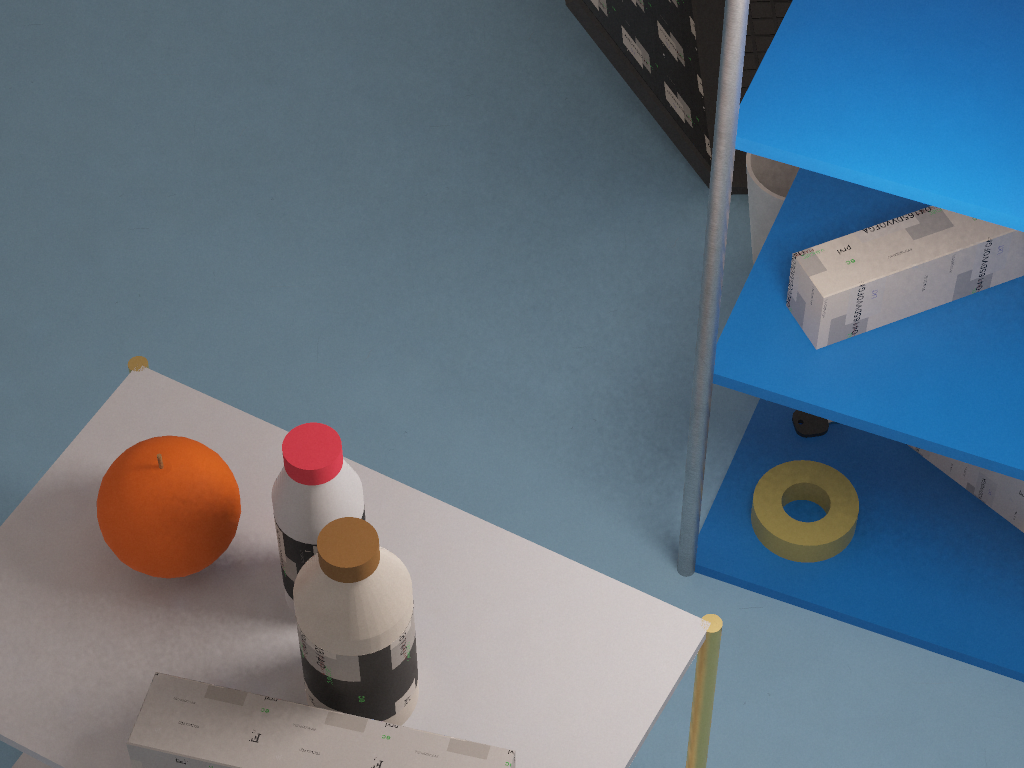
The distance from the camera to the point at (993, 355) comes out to 1.41 meters.
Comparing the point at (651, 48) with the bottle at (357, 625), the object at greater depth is the point at (651, 48).
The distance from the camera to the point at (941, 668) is 1.52 meters.
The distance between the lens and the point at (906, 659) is 1.52 meters.
